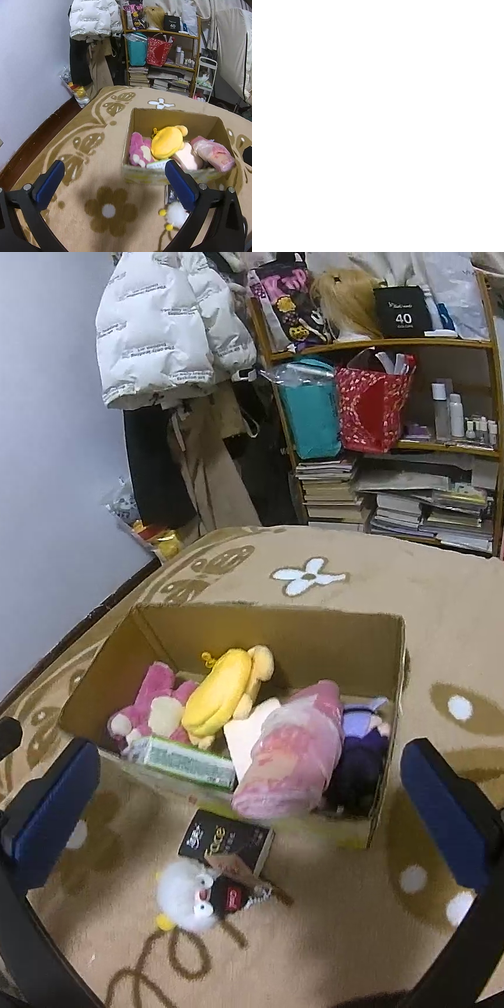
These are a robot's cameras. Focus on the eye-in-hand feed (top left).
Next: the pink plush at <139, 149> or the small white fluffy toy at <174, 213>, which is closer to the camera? The small white fluffy toy is the nearer one.
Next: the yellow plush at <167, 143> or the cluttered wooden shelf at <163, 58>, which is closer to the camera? The yellow plush is the nearer one.
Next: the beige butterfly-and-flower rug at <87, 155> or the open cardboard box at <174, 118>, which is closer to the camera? The open cardboard box is the nearer one.
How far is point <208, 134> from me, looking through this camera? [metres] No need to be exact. About 0.30 m from the camera.
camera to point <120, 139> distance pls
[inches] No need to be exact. Looks like 14 in.
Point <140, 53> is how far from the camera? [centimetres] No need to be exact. Close to 92 cm.
